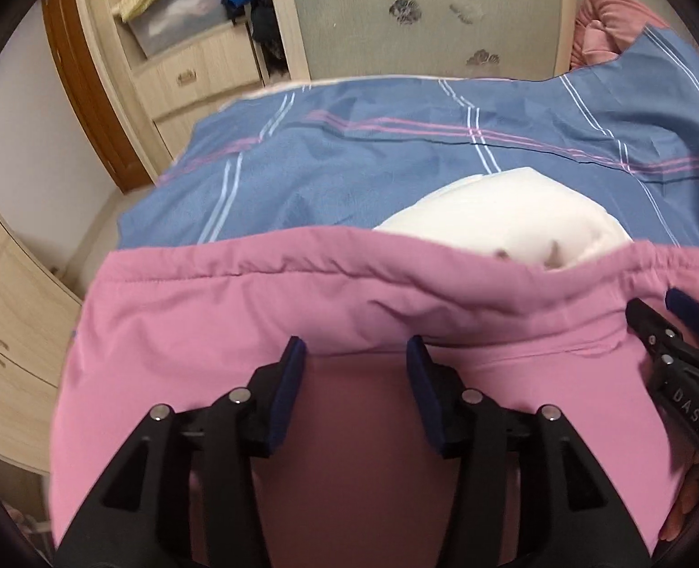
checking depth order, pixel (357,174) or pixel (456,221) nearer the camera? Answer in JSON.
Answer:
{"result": "pixel (456,221)"}
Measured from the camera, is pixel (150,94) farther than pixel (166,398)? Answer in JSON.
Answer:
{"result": true}
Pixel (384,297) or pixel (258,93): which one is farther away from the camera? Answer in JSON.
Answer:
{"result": "pixel (258,93)"}
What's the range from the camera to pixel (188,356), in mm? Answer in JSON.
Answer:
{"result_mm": 122}
